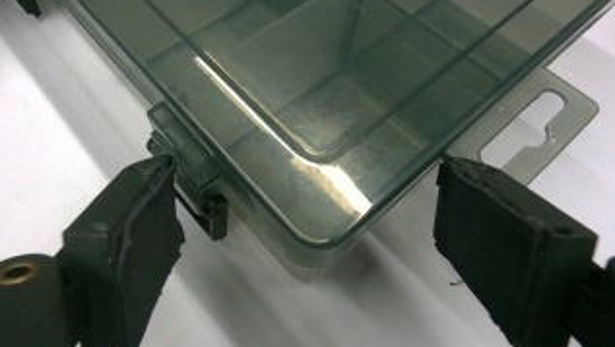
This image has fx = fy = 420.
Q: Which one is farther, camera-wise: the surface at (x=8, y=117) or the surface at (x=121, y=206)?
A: The surface at (x=8, y=117).
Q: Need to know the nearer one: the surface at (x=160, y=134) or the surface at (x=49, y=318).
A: The surface at (x=49, y=318).
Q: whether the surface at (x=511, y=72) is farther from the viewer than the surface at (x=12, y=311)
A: Yes.
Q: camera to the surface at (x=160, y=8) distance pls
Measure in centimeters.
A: 10 centimetres.
